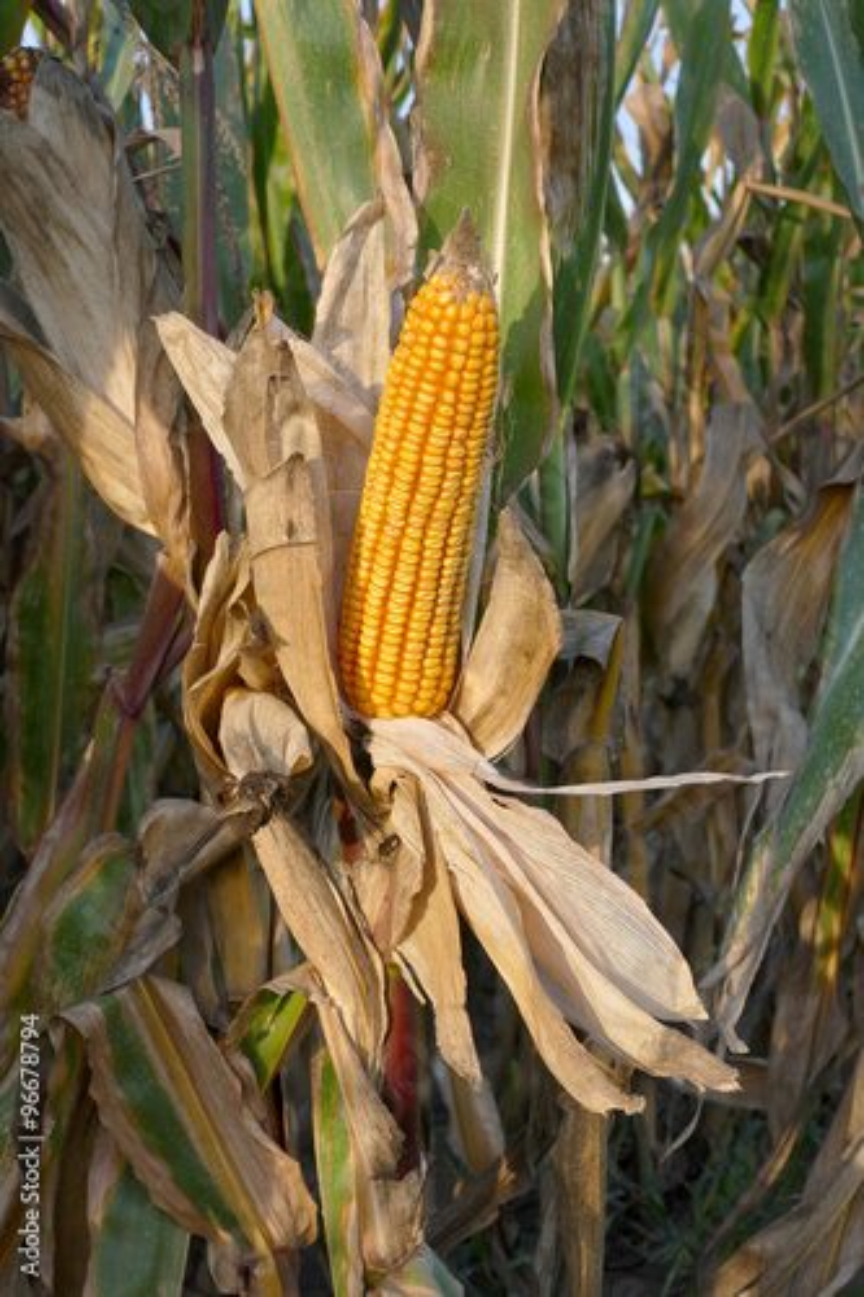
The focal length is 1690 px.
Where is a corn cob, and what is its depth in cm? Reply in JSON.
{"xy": [424, 494], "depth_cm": 63.1}
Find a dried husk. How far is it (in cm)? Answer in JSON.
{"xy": [553, 924], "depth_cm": 66.9}
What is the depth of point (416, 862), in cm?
67.8
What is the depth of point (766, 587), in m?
0.889
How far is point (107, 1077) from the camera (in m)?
0.726
